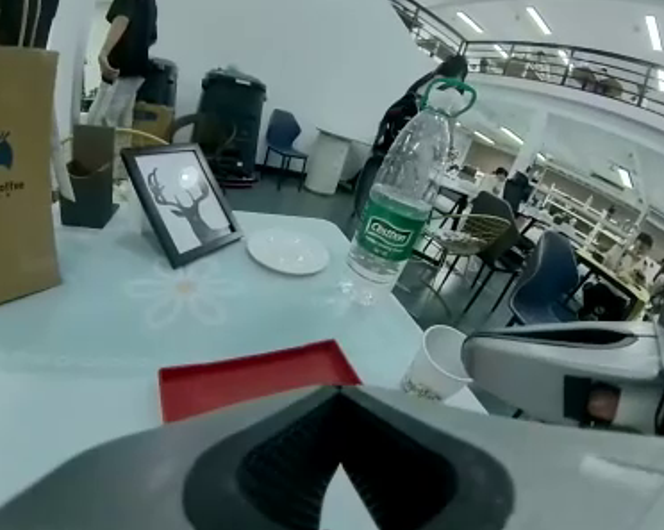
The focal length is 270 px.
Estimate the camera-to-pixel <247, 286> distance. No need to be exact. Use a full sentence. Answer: Pixel <247, 286> is at a depth of 0.4 m.
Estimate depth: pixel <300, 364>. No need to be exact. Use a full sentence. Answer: The distance from the camera to pixel <300, 364> is 0.3 m.
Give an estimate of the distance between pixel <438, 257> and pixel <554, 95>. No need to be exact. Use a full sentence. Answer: distance from pixel <438, 257> to pixel <554, 95> is roughly 3.4 m
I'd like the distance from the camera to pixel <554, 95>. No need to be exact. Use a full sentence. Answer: Pixel <554, 95> sits 2.9 m from the camera.
